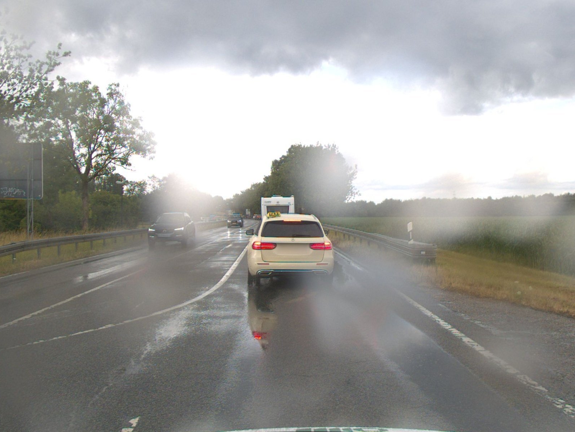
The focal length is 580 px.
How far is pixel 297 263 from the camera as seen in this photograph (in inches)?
451

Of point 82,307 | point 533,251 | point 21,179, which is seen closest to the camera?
point 82,307

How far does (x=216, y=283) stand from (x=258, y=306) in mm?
1668

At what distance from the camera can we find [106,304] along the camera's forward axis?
10.2m

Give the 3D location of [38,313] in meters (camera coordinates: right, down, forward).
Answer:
(-3.92, 1.47, 9.35)

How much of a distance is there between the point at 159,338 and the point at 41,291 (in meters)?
5.94

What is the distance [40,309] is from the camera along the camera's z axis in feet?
32.5

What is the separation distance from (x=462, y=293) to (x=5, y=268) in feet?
45.4

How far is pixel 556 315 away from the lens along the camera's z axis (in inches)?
363

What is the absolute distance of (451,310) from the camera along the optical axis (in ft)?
29.6

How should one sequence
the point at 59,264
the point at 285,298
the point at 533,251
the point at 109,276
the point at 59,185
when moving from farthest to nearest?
the point at 59,185 > the point at 533,251 > the point at 59,264 > the point at 109,276 > the point at 285,298

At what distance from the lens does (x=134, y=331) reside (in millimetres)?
7648

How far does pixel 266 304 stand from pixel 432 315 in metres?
3.79

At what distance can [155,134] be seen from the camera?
43543 mm

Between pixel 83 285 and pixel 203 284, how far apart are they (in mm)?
2683

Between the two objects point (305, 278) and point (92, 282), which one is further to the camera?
point (92, 282)

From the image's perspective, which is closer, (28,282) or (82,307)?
(82,307)

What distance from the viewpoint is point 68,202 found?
216 ft

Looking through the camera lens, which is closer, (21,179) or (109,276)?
(109,276)

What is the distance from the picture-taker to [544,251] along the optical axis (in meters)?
22.3

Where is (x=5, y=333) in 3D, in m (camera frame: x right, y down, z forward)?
(-3.67, 1.45, 7.72)

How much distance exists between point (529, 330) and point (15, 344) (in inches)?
255

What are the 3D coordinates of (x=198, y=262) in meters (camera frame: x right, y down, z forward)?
(-2.81, 1.39, 18.53)
